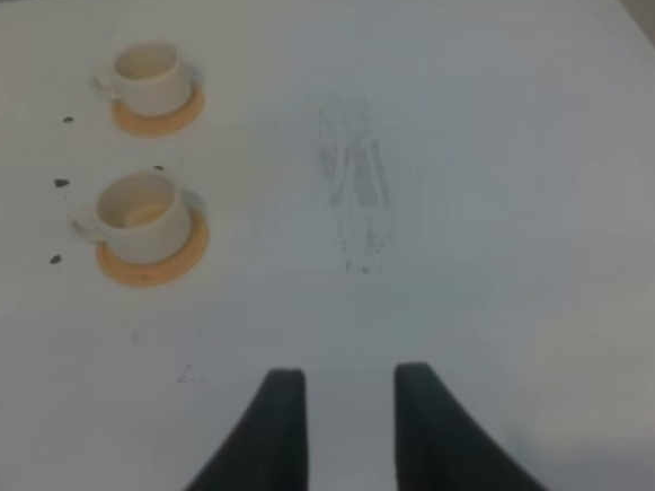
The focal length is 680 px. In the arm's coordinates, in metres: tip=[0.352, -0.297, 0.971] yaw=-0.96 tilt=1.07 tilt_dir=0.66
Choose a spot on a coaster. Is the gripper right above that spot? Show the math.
Coaster: at (140, 275)
Going straight down, the gripper lands: below the image
Gap right in the image ~ -0.134 m
Gap up in the image ~ 0.189 m
Image right, in the arm's axes = (cos(yaw), sin(yaw)) = (cos(-0.96), sin(-0.96)) = (0.574, -0.819)
Image up, in the arm's axes = (-sin(yaw), cos(yaw)) = (0.819, 0.574)
Move = gap right * image right + gap up * image up = -0.134 * (0.574, -0.819) + 0.189 * (0.819, 0.574) = (0.078, 0.218) m
Target = tip + move = (0.352, -0.297) + (0.078, 0.218) = (0.430, -0.079) m
Length of the move = sqrt(0.078**2 + 0.218**2) = 0.232 m
Lined up (within 0.02 m)? 0.232 >= 0.02, so no
